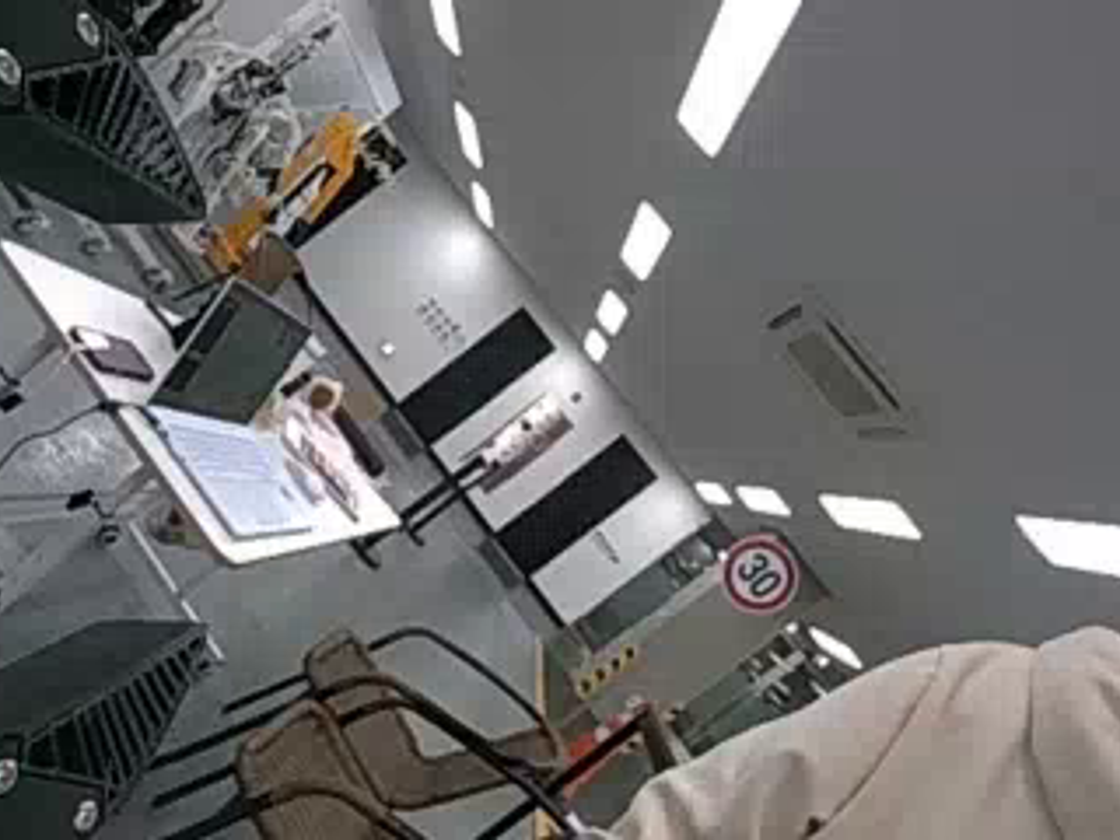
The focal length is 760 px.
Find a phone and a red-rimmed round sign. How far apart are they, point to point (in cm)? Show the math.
Phone: pixel (113, 355), depth: about 114.0 cm
Red-rimmed round sign: pixel (761, 568), depth: about 460.5 cm
Gap across the image: about 248.9 cm
Depth gap = 460.5 - 114.0 = 346.5 cm
Total distance = sqrt(gap across the image^2 + depth gap^2) = sqrt(248.9^2 + 346.5^2) = 426.6 cm
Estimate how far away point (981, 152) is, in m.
2.30
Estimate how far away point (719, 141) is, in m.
3.42
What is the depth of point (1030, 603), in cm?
406.7
